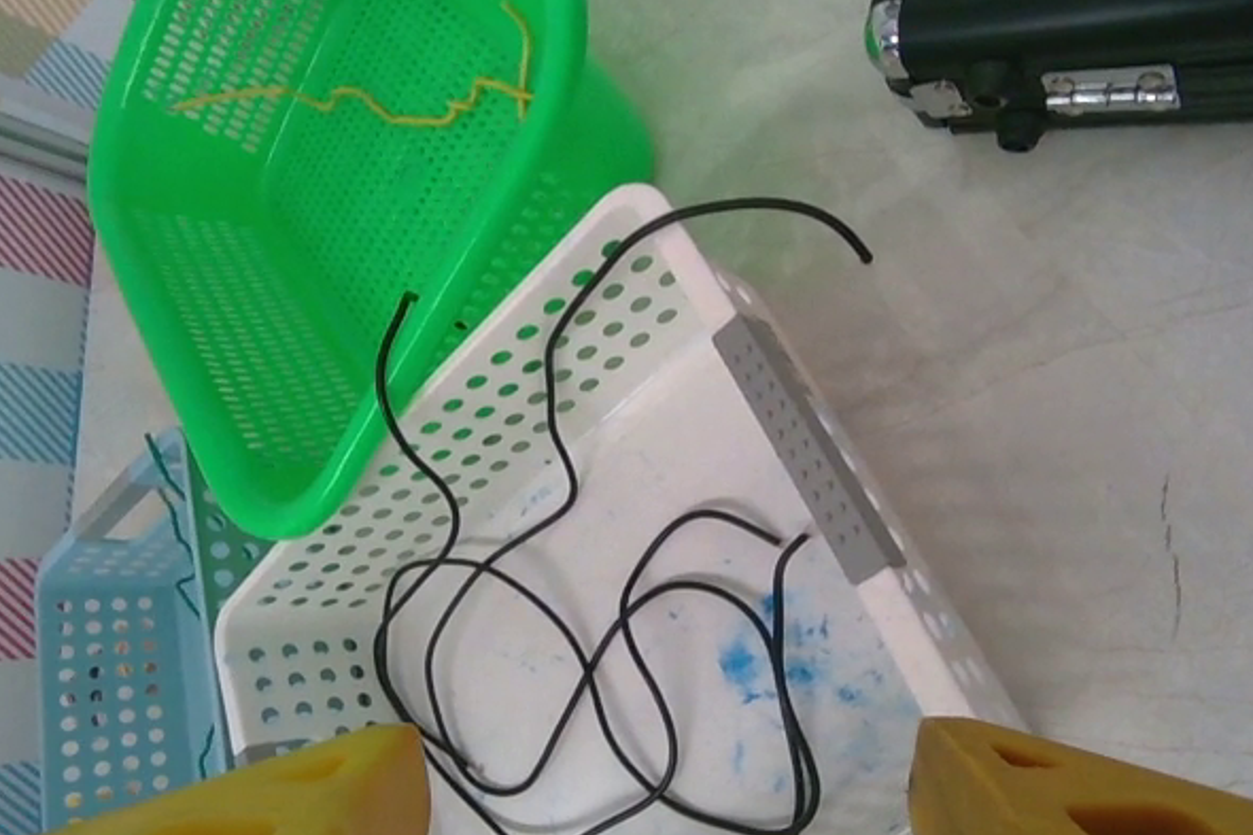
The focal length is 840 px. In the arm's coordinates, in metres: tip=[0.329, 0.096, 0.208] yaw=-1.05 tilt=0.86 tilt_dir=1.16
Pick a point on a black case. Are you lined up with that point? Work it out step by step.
Black case: at (1109, 28)
Where the gripper would land if it went straight down: (980, 686)
Gap right in the picture ≈ 0.045 m
Gap up in the picture ≈ 0.155 m
Picture right, in the arm's axes = (cos(yaw), sin(yaw)) = (cos(-1.05), sin(-1.05)) = (0.498, -0.867)
Picture up, in the arm's axes = (-sin(yaw), cos(yaw)) = (0.867, 0.498)
Move = gap right · picture right + gap up · picture up = 0.045 · (0.498, -0.867) + 0.155 · (0.867, 0.498) = (0.157, 0.038) m
Target = tip + move = (0.329, 0.096) + (0.157, 0.038) = (0.486, 0.134) m
Distance to move = √(0.157² + 0.038²) = 0.162 m
Lined up (within 0.02 m)? 0.162 ≥ 0.02, so no
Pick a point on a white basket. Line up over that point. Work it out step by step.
White basket: at (833, 474)
Where the gripper would land if it went straight down: (980, 686)
Gap right in the picture ≈ -0.026 m
Gap up in the picture ≈ 0.051 m
Picture right, in the arm's axes = (cos(yaw), sin(yaw)) = (cos(-1.05), sin(-1.05)) = (0.498, -0.867)
Picture up, in the arm's axes = (-sin(yaw), cos(yaw)) = (0.867, 0.498)
Move = gap right · picture right + gap up · picture up = -0.026 · (0.498, -0.867) + 0.051 · (0.867, 0.498) = (0.031, 0.048) m
Target = tip + move = (0.329, 0.096) + (0.031, 0.048) = (0.360, 0.144) m
Distance to move = √(0.031² + 0.048²) = 0.057 m
Lined up to begin with (within 0.02 m)? 0.057 ≥ 0.02, so no
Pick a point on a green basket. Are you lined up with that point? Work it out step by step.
Green basket: at (241, 347)
Where the gripper would land if it went straight down: (980, 686)
Gap right in the picture ≈ -0.360 m
Gap up in the picture ≈ 0.159 m
Picture right, in the arm's axes = (cos(yaw), sin(yaw)) = (cos(-1.05), sin(-1.05)) = (0.498, -0.867)
Picture up, in the arm's axes = (-sin(yaw), cos(yaw)) = (0.867, 0.498)
Move = gap right · picture right + gap up · picture up = -0.360 · (0.498, -0.867) + 0.159 · (0.867, 0.498) = (-0.041, 0.391) m
Target = tip + move = (0.329, 0.096) + (-0.041, 0.391) = (0.288, 0.487) m
Distance to move = √((-0.041)² + 0.391²) = 0.393 m
Lined up (within 0.02 m)? 0.393 ≥ 0.02, so no
